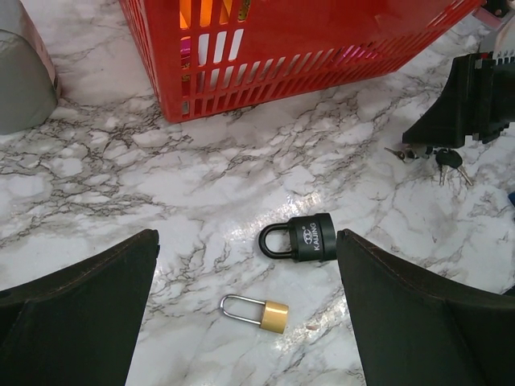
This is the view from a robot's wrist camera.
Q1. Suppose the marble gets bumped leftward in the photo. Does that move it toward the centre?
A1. no

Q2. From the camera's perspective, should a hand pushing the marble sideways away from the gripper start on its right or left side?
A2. right

